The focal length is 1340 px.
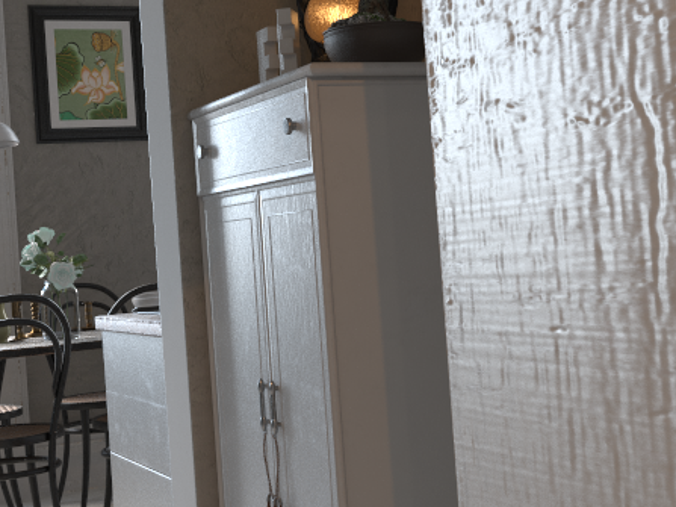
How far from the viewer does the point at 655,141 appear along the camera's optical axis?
71cm

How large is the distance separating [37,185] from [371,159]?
13.3 feet

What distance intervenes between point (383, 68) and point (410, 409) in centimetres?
56

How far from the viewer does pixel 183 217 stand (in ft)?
8.99

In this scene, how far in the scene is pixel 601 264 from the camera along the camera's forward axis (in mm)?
761

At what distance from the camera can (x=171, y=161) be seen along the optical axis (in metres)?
2.75

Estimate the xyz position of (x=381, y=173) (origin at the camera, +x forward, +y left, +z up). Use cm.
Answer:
(220, -7, 13)

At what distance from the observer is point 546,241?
2.67 ft

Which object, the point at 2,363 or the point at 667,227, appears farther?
the point at 2,363

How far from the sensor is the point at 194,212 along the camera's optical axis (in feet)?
9.03

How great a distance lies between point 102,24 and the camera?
20.0 ft

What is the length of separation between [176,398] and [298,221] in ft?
2.37

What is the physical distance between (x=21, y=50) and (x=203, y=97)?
3.45m

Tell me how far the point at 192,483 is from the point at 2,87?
357cm

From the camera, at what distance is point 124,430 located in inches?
136

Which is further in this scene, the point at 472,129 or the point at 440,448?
the point at 440,448

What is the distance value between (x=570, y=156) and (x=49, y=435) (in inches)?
156

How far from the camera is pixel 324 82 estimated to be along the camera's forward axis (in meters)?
2.16

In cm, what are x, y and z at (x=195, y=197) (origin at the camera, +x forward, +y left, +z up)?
(275, 29, 11)

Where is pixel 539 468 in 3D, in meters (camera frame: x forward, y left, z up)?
(0.84, -0.13, -0.13)

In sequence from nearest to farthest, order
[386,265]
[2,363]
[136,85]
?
[386,265], [2,363], [136,85]

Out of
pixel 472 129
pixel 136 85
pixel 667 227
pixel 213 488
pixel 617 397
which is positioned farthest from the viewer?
pixel 136 85
